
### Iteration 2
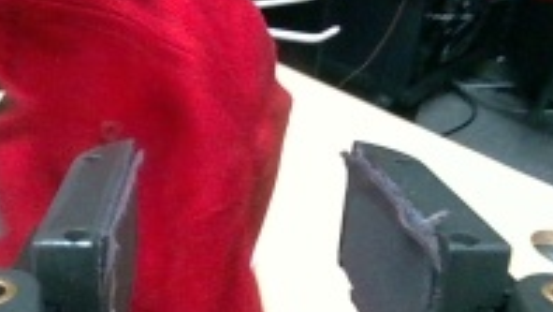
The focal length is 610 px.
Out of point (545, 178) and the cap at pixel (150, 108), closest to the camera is the cap at pixel (150, 108).
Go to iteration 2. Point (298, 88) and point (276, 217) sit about 10.3 inches from each other.

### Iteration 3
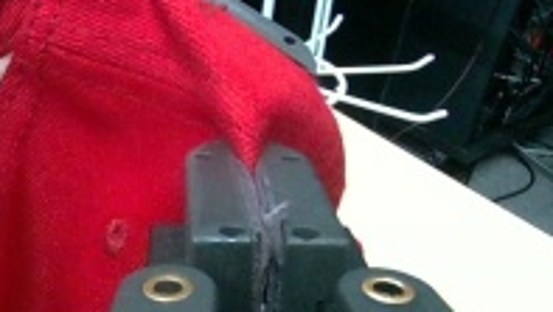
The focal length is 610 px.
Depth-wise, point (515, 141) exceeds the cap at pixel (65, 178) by 80.0 inches.
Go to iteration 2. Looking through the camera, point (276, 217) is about 21.4 inches away.
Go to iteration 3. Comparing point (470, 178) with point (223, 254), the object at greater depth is point (470, 178).
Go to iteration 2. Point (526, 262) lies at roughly 21.0 inches from the camera.
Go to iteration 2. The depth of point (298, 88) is 30.2 inches.
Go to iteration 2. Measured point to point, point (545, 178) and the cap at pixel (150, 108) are 71.8 inches apart.
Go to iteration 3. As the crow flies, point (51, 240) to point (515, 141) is 86.1 inches.
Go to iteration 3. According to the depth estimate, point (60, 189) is 4.5 inches from the camera.
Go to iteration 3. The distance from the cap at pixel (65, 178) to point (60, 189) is 0.1 inches.
